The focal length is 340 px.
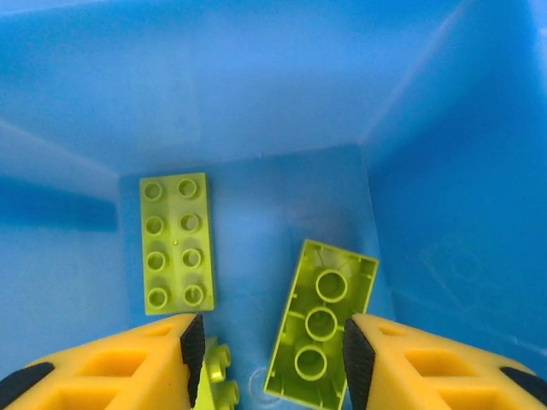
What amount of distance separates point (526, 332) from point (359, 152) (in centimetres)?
10.7

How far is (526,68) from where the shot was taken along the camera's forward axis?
0.062 m

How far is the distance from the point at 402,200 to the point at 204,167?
93 mm

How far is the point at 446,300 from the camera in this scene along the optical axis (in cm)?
10.4

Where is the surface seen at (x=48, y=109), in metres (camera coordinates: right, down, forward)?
(-0.064, -0.028, 0.096)

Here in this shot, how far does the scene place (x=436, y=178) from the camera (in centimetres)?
10.0

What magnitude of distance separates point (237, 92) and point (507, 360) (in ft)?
0.302

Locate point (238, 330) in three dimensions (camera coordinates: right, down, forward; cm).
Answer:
(-1.4, 5.9, 15.9)

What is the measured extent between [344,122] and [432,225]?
52 mm

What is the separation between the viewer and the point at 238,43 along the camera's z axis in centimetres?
7.8

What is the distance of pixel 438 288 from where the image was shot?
10.8 centimetres

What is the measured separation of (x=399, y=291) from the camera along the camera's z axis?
14.2cm

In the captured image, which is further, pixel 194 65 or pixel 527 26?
pixel 194 65

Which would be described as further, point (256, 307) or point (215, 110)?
point (256, 307)

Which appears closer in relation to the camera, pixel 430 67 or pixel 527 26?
pixel 527 26

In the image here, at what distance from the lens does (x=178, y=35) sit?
7.3cm

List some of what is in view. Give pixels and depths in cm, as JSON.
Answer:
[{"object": "flat green plate", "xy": [175, 243], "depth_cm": 15.4}]

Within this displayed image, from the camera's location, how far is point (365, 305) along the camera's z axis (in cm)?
13.2
